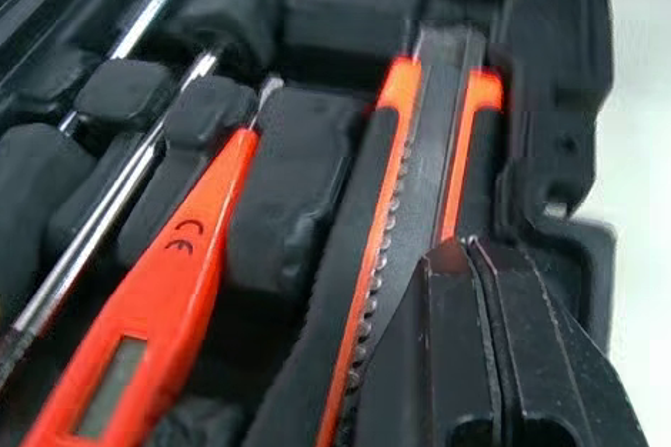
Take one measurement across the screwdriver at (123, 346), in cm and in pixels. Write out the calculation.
True span: about 1.9 cm
Endpoints: (90, 327), (183, 383)
Span in pixels = sqrt((183 - 90)^2 + (383 - 327)^2) = 109 px
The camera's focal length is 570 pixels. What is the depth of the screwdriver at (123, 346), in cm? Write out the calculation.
Distance = focal length * true span / span in pixels = 570 * 1.9 / 109 = 9.9 cm
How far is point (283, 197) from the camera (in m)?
0.111
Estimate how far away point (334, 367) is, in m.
0.095
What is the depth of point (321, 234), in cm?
11.2
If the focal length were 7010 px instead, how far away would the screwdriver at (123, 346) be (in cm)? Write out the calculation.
Distance = focal length * true span / span in pixels = 7010 * 1.9 / 109 = 122.2 cm
